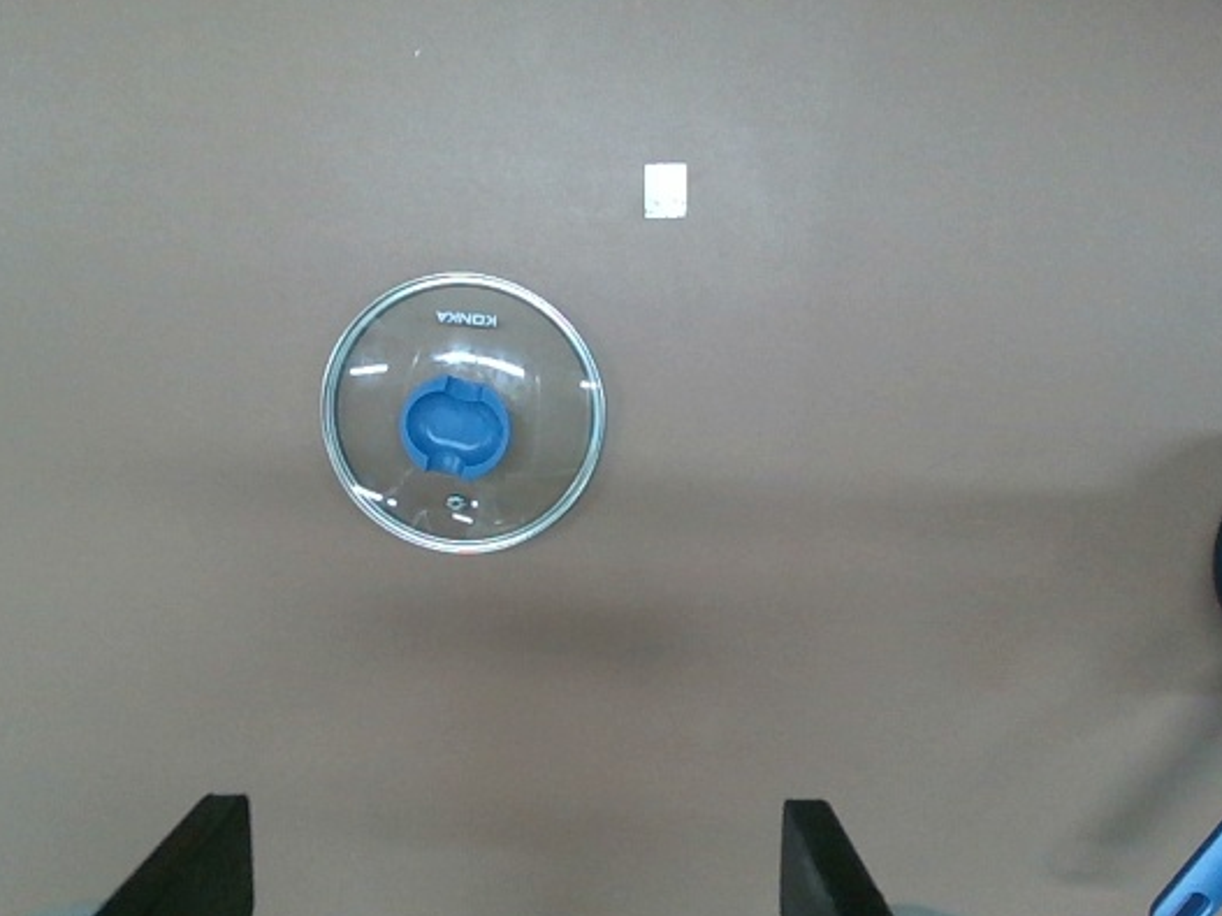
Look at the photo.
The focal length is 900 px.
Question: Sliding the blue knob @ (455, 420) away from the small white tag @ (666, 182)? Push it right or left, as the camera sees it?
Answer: Left

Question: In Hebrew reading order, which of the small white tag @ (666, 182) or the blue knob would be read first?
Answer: The small white tag

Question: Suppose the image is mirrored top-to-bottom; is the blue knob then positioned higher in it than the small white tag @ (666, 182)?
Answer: Yes

